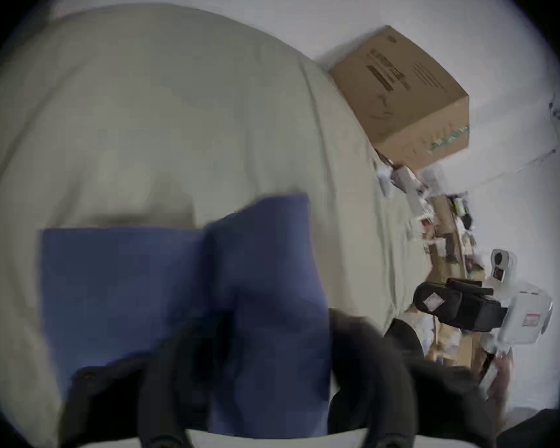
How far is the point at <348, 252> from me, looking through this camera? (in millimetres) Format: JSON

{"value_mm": 283}

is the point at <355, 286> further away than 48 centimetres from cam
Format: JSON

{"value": false}

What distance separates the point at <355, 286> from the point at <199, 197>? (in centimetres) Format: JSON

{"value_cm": 25.8}

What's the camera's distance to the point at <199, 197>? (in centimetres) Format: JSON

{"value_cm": 15.9}

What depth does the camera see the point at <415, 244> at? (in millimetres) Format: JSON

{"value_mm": 650}

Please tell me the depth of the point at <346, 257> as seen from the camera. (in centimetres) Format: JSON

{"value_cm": 27.5}

